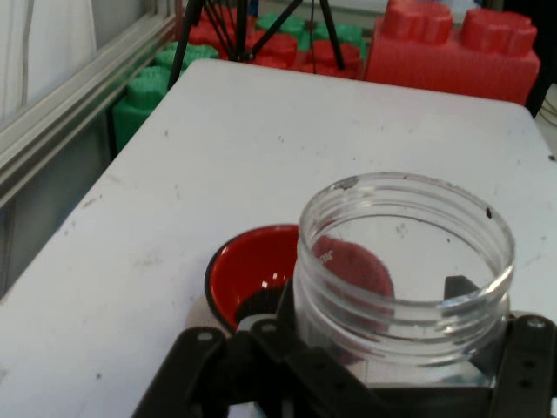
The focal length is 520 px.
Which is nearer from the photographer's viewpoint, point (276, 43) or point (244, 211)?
point (244, 211)

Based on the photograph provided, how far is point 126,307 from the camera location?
0.471 meters

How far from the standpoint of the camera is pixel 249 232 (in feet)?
1.559

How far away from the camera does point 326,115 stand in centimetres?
82.6

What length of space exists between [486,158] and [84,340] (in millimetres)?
589

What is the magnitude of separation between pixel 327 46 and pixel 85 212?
80.9cm

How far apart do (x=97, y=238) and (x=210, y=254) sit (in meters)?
0.116

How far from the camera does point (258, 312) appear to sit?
466 millimetres

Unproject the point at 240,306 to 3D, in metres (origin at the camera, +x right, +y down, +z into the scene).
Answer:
(-0.034, 0.086, 0.470)

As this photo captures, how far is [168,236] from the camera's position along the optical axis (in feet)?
1.822

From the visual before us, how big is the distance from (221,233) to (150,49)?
66.4 centimetres

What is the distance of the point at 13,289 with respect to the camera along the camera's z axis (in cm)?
47.8

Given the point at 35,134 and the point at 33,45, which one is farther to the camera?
the point at 33,45

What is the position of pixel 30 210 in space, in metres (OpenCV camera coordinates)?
(-0.412, 0.000, 0.881)

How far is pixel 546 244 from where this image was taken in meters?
0.606

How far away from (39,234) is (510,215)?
0.754m

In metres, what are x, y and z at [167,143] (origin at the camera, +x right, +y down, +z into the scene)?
(-0.149, -0.091, 0.711)

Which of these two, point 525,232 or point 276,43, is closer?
point 525,232

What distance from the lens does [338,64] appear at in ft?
3.660

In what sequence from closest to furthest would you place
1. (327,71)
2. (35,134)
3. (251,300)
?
1. (251,300)
2. (35,134)
3. (327,71)

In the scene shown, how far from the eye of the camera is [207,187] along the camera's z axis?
0.634 m

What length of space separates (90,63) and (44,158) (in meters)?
0.263

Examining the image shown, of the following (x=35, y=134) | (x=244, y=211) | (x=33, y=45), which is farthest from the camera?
(x=33, y=45)
